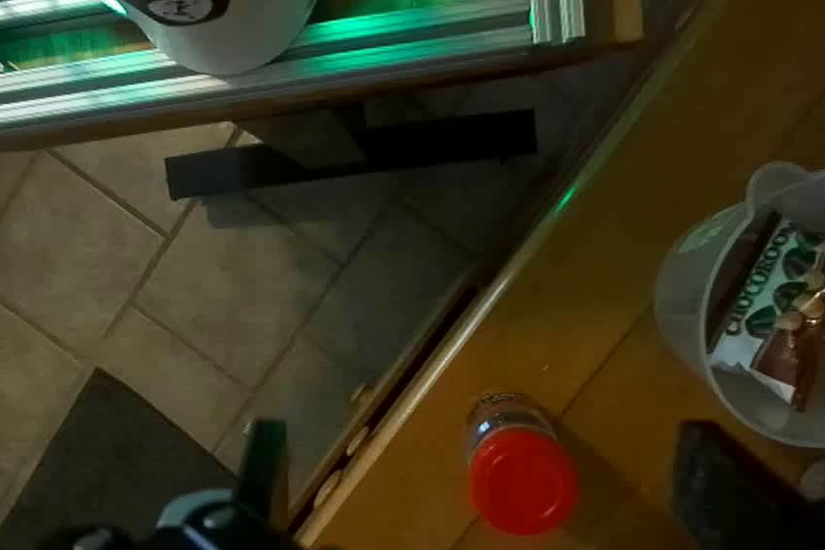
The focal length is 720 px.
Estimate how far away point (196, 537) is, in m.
0.111
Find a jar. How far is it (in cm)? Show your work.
Location: (523, 487)
Edge pixels: (470, 467), (568, 459)
Size in the image = √((568 − 470)² + (467 − 459)²) = 98 px
True size ≈ 4.8 cm
Depth = focal length × true size ÷ size in the image = 720 × 4.8 ÷ 98 = 35.3 cm
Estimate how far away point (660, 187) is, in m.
0.443
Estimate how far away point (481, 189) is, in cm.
126.6
